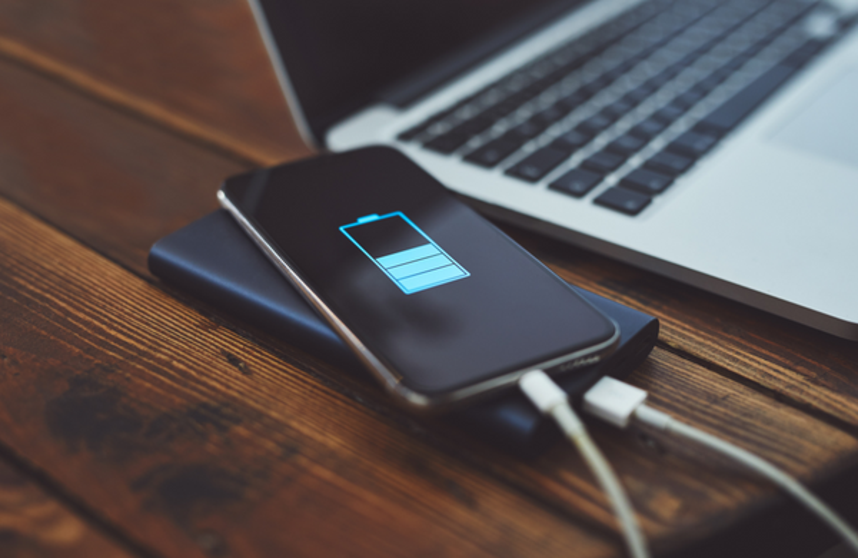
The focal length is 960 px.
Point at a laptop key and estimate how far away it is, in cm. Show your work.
Location: (744, 102)
Endpoints: (704, 132), (794, 67)
Size in the image = √((794 − 704)² + (132 − 67)²) = 111 px
Real size ≈ 5.2 cm
Distance = focal length × real size / size in the image = 960 × 5.2 / 111 = 45.0 cm
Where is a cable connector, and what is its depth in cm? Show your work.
Location: (614, 401)
Endpoints: (584, 399), (642, 404)
Size in the image = √((642 − 584)² + (404 − 399)²) = 58 px
Real size ≈ 1.8 cm
Distance = focal length × real size / size in the image = 960 × 1.8 / 58 = 29.8 cm
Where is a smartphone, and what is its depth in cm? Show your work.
Location: (415, 276)
Endpoints: (238, 176), (584, 365)
Size in the image = √((584 − 238)² + (365 − 176)²) = 394 px
Real size ≈ 13.0 cm
Distance = focal length × real size / size in the image = 960 × 13.0 / 394 = 31.7 cm
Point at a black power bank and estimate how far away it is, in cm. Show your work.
Location: (295, 322)
Endpoints: (149, 258), (625, 374)
Size in the image = √((625 − 149)² + (374 − 258)²) = 490 px
Real size ≈ 16.7 cm
Distance = focal length × real size / size in the image = 960 × 16.7 / 490 = 32.7 cm
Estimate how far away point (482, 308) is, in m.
0.301
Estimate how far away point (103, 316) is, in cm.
34.4
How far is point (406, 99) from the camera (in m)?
0.481
